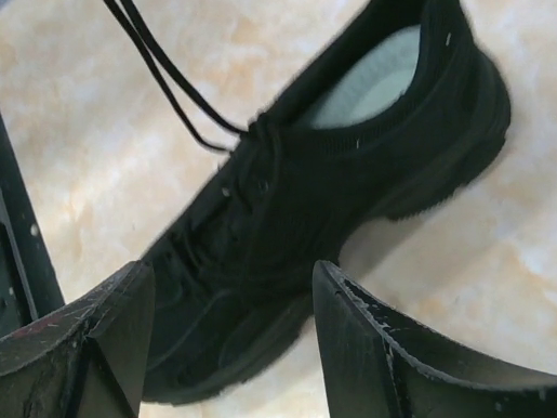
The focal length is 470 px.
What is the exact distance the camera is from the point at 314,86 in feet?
0.799

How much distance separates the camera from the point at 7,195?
432 millimetres

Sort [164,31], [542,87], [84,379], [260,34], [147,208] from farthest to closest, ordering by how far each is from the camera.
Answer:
[164,31] > [260,34] > [147,208] > [542,87] > [84,379]

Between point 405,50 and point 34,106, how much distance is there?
0.378m

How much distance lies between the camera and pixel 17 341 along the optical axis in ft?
0.263

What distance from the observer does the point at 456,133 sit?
236mm

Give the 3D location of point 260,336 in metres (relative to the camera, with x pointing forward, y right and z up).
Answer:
(0.250, -0.010, -0.068)

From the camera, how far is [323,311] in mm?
128

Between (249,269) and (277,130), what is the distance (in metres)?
0.068

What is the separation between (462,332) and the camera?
0.251 m

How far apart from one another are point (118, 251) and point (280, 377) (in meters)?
0.159

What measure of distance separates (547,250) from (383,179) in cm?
10.0

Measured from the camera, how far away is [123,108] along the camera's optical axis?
408mm

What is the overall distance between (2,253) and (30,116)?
0.148 metres

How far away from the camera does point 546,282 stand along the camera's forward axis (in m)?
0.247

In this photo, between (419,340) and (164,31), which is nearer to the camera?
(419,340)

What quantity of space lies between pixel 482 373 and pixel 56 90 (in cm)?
48.1

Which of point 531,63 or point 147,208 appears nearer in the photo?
point 531,63

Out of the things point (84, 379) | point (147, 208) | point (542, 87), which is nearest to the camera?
point (84, 379)

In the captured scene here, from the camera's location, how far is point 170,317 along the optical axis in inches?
9.24

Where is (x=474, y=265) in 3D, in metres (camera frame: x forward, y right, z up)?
(0.262, 0.106, -0.031)

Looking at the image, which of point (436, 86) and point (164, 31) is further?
point (164, 31)

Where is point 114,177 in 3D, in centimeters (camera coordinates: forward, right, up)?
(38.1, -13.7, 2.7)
